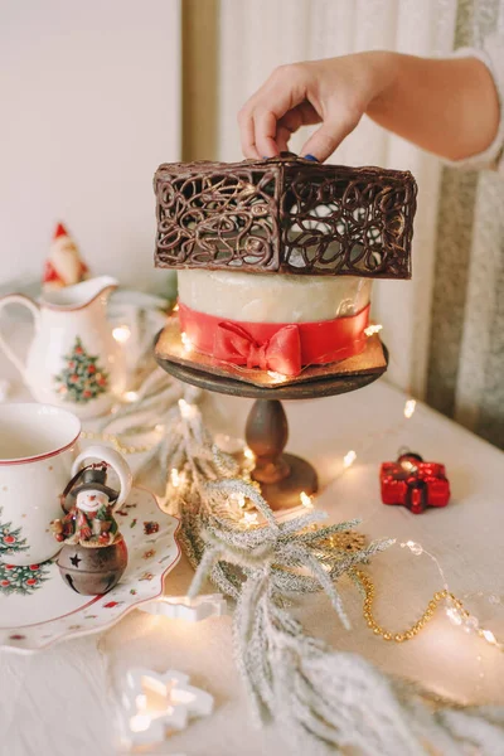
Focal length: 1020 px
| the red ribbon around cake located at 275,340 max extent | 144 mm. |
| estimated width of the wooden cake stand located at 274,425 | 180 mm. |
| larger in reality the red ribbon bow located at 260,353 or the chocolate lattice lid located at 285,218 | The chocolate lattice lid. |
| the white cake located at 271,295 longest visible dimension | 151 mm. |
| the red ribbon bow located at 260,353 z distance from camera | 831 mm. |
